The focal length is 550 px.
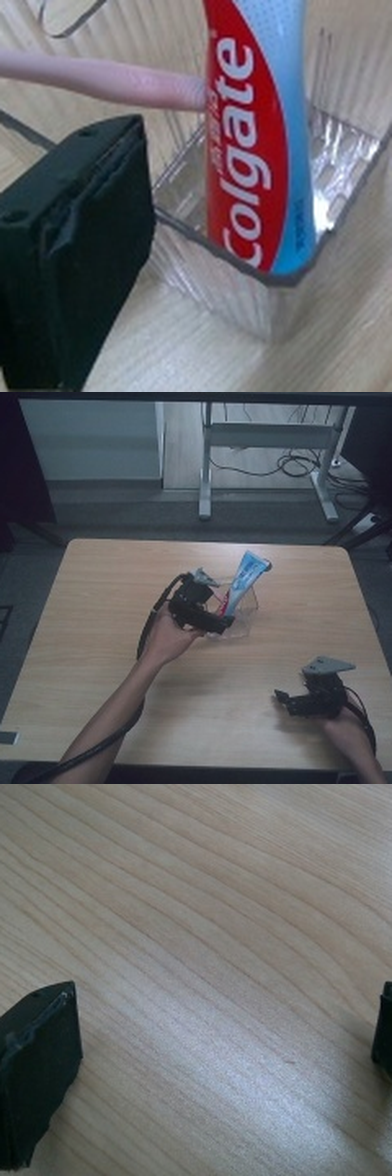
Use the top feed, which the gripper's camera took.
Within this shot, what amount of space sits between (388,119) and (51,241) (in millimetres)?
175

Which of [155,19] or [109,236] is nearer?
[109,236]

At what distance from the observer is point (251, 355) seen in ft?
0.667

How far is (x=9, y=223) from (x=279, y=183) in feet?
0.304

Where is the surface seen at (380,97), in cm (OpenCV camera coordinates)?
(7.3, -3.9, 20.8)

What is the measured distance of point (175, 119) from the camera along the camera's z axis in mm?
240

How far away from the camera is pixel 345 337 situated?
0.658 feet

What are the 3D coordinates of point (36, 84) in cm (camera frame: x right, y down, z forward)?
(-3.8, -2.8, 14.7)

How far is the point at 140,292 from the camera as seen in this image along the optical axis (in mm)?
219

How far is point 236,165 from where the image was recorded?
0.513 ft

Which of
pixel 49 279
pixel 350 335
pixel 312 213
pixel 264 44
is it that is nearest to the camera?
pixel 49 279

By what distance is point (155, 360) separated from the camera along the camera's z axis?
20.8 cm

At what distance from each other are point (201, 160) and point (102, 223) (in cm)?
15.0

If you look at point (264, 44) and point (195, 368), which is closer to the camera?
point (264, 44)

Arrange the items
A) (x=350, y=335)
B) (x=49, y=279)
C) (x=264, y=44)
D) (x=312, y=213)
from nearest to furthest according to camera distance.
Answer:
(x=49, y=279)
(x=264, y=44)
(x=312, y=213)
(x=350, y=335)

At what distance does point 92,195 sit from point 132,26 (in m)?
0.103

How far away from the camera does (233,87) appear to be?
145 millimetres

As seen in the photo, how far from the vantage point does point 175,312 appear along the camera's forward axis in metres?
0.214

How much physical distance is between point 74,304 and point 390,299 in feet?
0.504

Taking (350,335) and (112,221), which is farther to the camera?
(350,335)

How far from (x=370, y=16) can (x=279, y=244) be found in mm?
84

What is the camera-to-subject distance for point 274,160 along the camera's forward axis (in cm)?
15.3

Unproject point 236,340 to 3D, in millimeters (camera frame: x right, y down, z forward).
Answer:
(16, 52, 206)
